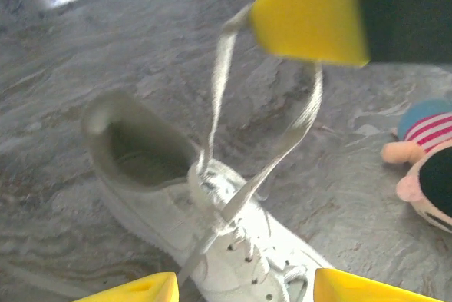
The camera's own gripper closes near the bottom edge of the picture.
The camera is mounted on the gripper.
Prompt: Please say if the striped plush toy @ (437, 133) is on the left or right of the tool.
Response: right

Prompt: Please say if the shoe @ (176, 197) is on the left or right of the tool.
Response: left

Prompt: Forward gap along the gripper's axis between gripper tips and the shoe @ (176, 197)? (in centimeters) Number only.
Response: 9.2

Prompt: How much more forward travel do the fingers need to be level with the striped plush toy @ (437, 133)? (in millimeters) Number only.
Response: 232

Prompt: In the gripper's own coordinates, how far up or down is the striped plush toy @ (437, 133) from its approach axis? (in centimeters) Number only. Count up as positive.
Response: -2.4

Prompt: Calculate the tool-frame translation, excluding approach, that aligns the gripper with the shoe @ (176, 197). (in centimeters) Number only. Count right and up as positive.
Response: -4.1, -2.1

